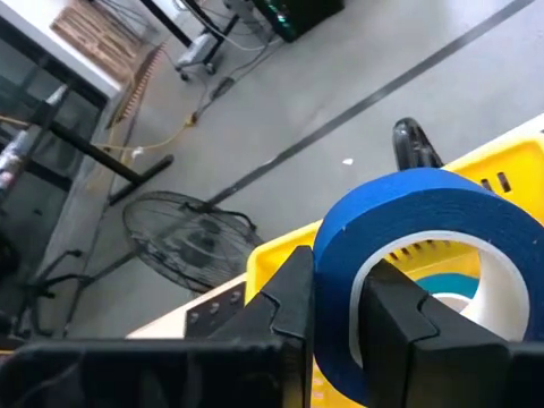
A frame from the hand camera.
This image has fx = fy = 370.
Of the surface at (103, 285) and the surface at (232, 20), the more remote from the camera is the surface at (232, 20).
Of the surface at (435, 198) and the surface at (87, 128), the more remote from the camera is the surface at (87, 128).
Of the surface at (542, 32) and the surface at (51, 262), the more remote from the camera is the surface at (51, 262).
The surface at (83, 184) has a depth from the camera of 390cm.
